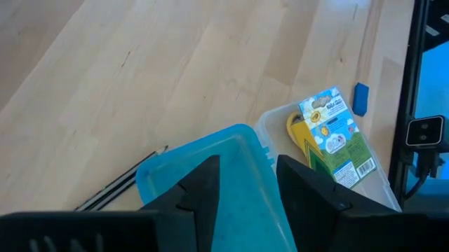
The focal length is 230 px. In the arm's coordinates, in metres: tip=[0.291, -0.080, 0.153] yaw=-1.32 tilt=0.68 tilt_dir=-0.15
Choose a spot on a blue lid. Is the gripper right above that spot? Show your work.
Blue lid: at (251, 223)
Where the gripper would land: (193, 181)
Gap right in the picture: about 0.070 m
Gap up in the picture: about -0.048 m
Picture right, in the arm's axes = (cos(yaw), sin(yaw)) = (cos(-1.32), sin(-1.32)) = (0.248, -0.969)
Picture up, in the arm's axes = (-sin(yaw), cos(yaw)) = (0.969, 0.248)
Move = gap right * picture right + gap up * picture up = 0.070 * (0.248, -0.969) + (-0.048) * (0.969, 0.248) = (-0.029, -0.080) m
New position = tip + move = (0.291, -0.080) + (-0.029, -0.080) = (0.262, -0.160) m
Length of the move = sqrt((-0.029)^2 + (-0.080)^2) = 0.085 m
Lined up (within 0.02 m)? 0.085 >= 0.02, so no
